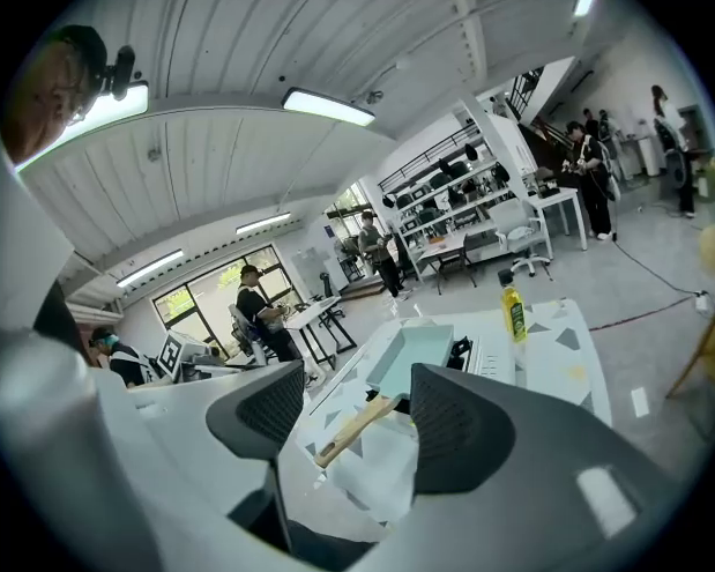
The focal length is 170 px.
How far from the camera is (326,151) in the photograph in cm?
248.2

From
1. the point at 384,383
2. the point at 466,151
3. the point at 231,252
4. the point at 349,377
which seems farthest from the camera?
the point at 231,252

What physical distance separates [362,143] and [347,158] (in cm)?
47.2

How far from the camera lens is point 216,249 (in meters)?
3.810

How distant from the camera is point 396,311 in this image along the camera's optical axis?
2.755m

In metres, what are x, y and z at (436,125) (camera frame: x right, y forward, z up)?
(3.350, 5.536, 6.883)

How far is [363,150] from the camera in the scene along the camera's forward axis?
9.688ft

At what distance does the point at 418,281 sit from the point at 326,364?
2301mm

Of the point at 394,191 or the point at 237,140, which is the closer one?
the point at 237,140

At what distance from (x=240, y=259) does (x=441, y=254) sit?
506.4cm

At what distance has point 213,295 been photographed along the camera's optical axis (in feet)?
12.936

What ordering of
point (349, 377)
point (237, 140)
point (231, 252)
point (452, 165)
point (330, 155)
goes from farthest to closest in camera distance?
point (231, 252) → point (330, 155) → point (452, 165) → point (237, 140) → point (349, 377)

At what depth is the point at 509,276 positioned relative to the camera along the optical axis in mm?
324

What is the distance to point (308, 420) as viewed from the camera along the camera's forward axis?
0.492m

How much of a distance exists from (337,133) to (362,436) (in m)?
3.166

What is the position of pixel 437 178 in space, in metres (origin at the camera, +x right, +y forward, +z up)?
(1.257, 2.372, 1.699)

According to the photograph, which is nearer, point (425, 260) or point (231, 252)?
point (425, 260)

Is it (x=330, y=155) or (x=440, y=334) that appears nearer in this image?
(x=440, y=334)

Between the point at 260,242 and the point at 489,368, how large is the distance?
18.053 feet

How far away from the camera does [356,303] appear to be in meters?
4.268

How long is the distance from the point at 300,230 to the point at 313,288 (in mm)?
1872

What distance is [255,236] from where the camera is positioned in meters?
4.553

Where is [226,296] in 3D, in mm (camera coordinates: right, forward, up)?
(-3561, 4175, -294)
